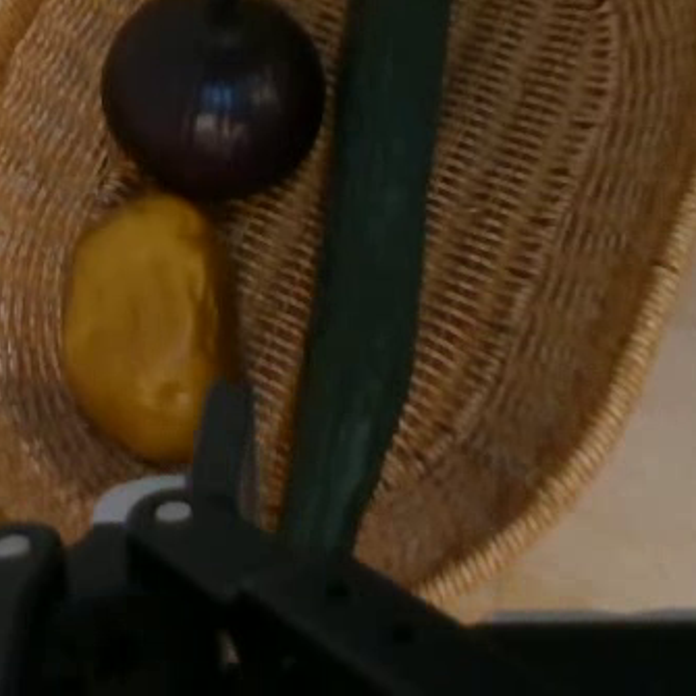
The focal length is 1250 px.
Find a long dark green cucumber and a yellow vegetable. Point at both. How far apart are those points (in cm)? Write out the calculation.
Long dark green cucumber: at (387, 109), depth: about 44.0 cm
Yellow vegetable: at (148, 327), depth: about 42.3 cm
Offset across the image: about 11.1 cm
Depth offset = 44.0 - 42.3 = 1.7 cm
Distance = sqrt(offset across the image^2 + depth offset^2) = sqrt(11.1^2 + 1.7^2) = 11.2 cm
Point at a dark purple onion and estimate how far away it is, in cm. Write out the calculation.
Position in the image: (212, 73)
Edge pixels: (136, 12), (293, 170)
Span in the image = sqrt((293 - 136)^2 + (170 - 12)^2) = 223 px
True span: about 8.0 cm
Distance = focal length * true span / span in the image = 1250 * 8.0 / 223 = 44.8 cm
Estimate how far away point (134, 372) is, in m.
0.419
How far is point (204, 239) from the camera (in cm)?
44.0
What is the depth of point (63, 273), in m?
0.493
